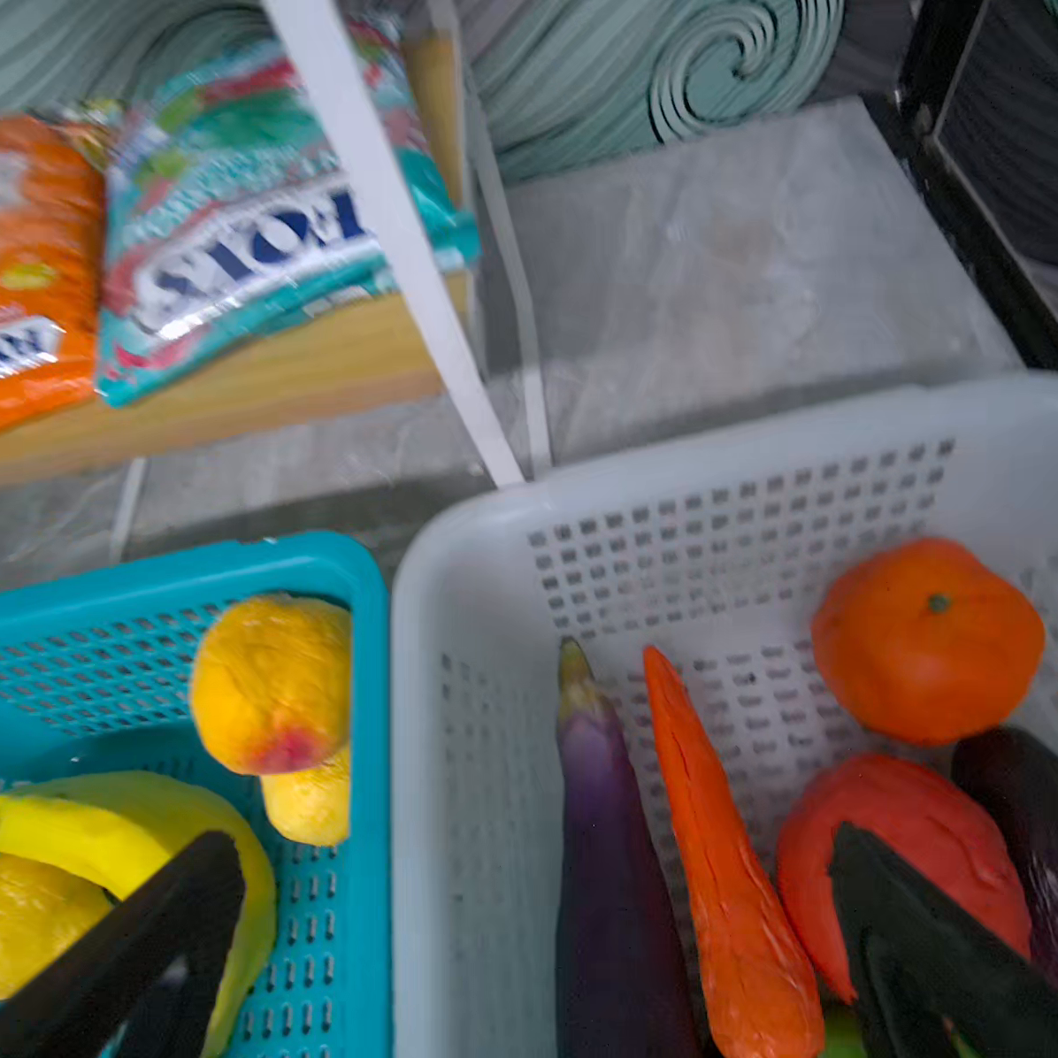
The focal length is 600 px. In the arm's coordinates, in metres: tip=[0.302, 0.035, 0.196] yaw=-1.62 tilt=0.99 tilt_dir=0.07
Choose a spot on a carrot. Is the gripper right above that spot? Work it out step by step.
Carrot: pixel (755, 967)
Spot straight below the gripper: (590, 874)
Gap right in the picture ≈ 0.052 m
Gap up in the picture ≈ -0.025 m
Picture right, in the arm's axes = (cos(yaw), sin(yaw)) = (cos(-1.62), sin(-1.62)) = (-0.049, -0.999)
Picture up, in the arm's axes = (-sin(yaw), cos(yaw)) = (0.999, -0.049)
Move = gap right × picture right + gap up × picture up = 0.052 × (-0.049, -0.999) + (-0.025) × (0.999, -0.049) = (-0.028, -0.051) m
New position = tip + move = (0.302, 0.035) + (-0.028, -0.051) = (0.274, -0.016) m
Distance to move = √((-0.028)² + (-0.051)²) = 0.058 m
Lined up (within 0.02 m)? 0.058 ≥ 0.02, so no
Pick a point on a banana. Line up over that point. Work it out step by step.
Banana: pixel (107, 827)
Spot straight below the gripper: (590, 874)
Gap right in the picture ≈ -0.195 m
Gap up in the picture ≈ 0.015 m
Picture right, in the arm's axes = (cos(yaw), sin(yaw)) = (cos(-1.62), sin(-1.62)) = (-0.049, -0.999)
Picture up, in the arm's axes = (-sin(yaw), cos(yaw)) = (0.999, -0.049)
Move = gap right × picture right + gap up × picture up = -0.195 × (-0.049, -0.999) + 0.015 × (0.999, -0.049) = (0.025, 0.194) m
New position = tip + move = (0.302, 0.035) + (0.025, 0.194) = (0.327, 0.229) m
Distance to move = √(0.025² + 0.194²) = 0.196 m
Lined up to begin with (within 0.02 m)? 0.196 ≥ 0.02, so no
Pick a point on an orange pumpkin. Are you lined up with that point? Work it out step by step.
Orange pumpkin: pixel (926, 632)
Spot straight below the gripper: (590, 874)
Gap right in the picture ≈ 0.123 m
Gap up in the picture ≈ 0.068 m
Picture right, in the arm's axes = (cos(yaw), sin(yaw)) = (cos(-1.62), sin(-1.62)) = (-0.049, -0.999)
Picture up, in the arm's axes = (-sin(yaw), cos(yaw)) = (0.999, -0.049)
Move = gap right × picture right + gap up × picture up = 0.123 × (-0.049, -0.999) + 0.068 × (0.999, -0.049) = (0.062, -0.126) m
New position = tip + move = (0.302, 0.035) + (0.062, -0.126) = (0.364, -0.091) m
Distance to move = √(0.062² + (-0.126)²) = 0.140 m
Lined up (within 0.02 m)? 0.140 ≥ 0.02, so no
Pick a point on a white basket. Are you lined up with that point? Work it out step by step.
White basket: pixel (685, 547)
Spot straight below the gripper: (590, 874)
Gap right in the picture ≈ 0.047 m
Gap up in the picture ≈ 0.110 m
Picture right, in the arm's axes = (cos(yaw), sin(yaw)) = (cos(-1.62), sin(-1.62)) = (-0.049, -0.999)
Picture up, in the arm's axes = (-sin(yaw), cos(yaw)) = (0.999, -0.049)
Move = gap right × picture right + gap up × picture up = 0.047 × (-0.049, -0.999) + 0.110 × (0.999, -0.049) = (0.108, -0.052) m
New position = tip + move = (0.302, 0.035) + (0.108, -0.052) = (0.410, -0.017) m
Distance to move = √(0.108² + (-0.052)²) = 0.120 m
Lined up (within 0.02 m)? 0.120 ≥ 0.02, so no
